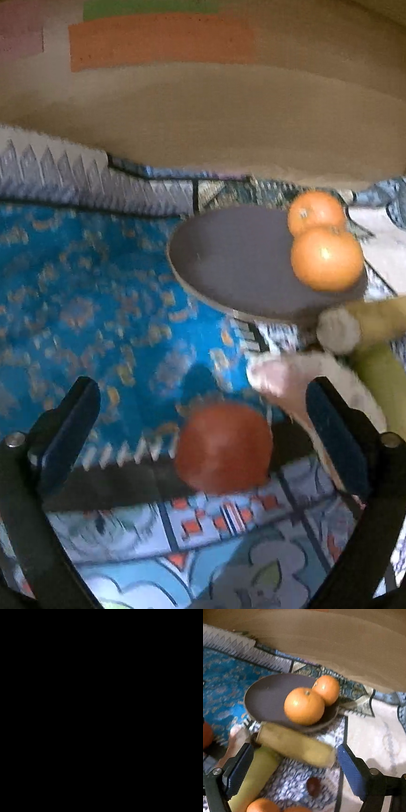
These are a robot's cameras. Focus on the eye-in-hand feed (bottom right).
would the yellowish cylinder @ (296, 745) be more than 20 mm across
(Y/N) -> Y
